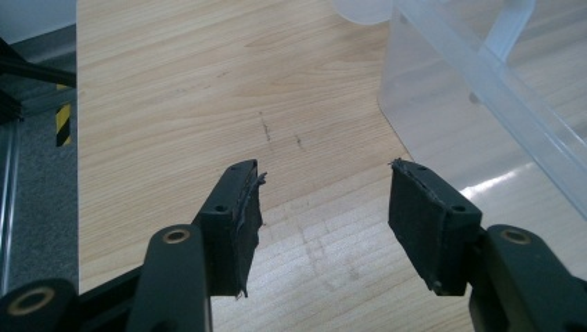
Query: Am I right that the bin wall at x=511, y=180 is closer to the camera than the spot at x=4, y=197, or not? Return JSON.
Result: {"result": true}
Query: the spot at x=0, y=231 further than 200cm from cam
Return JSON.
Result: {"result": false}
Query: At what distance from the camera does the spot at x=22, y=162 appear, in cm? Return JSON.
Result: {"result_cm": 100.8}
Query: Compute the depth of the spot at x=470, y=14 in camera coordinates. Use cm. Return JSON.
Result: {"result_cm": 27.1}
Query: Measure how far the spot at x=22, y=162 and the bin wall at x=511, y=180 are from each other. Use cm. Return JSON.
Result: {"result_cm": 133.8}
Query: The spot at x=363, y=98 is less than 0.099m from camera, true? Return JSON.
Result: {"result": false}
